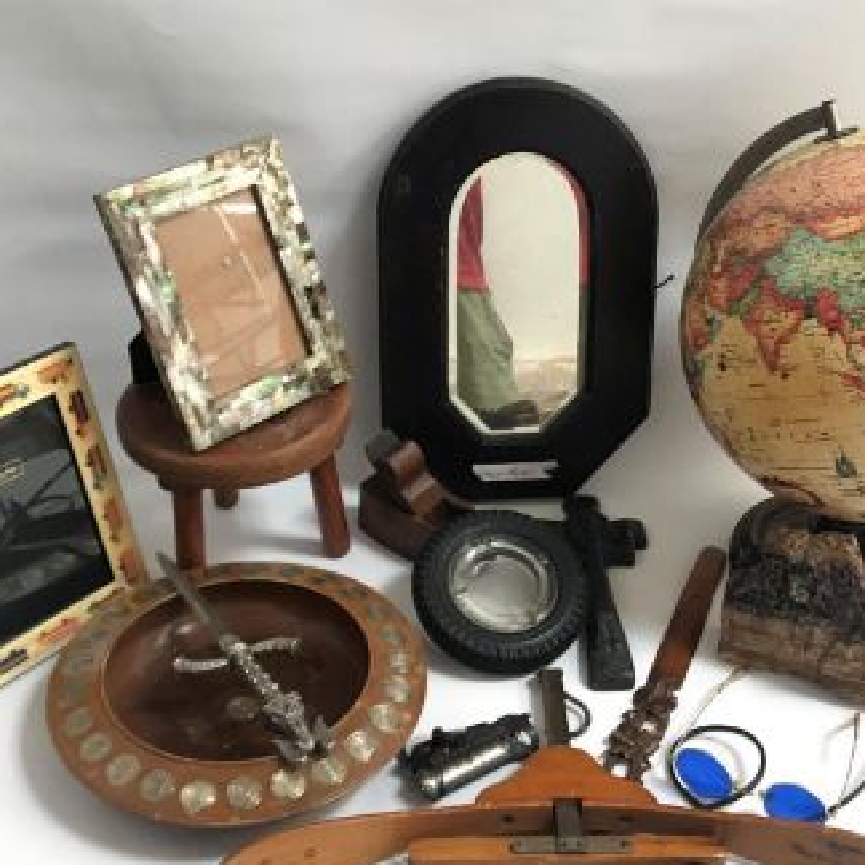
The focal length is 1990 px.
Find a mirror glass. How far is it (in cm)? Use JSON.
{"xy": [516, 292], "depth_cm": 153.0}
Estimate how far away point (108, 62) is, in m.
1.464
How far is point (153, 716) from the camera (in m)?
1.389
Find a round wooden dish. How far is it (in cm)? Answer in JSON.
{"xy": [217, 711], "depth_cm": 139.2}
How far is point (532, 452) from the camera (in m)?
1.580
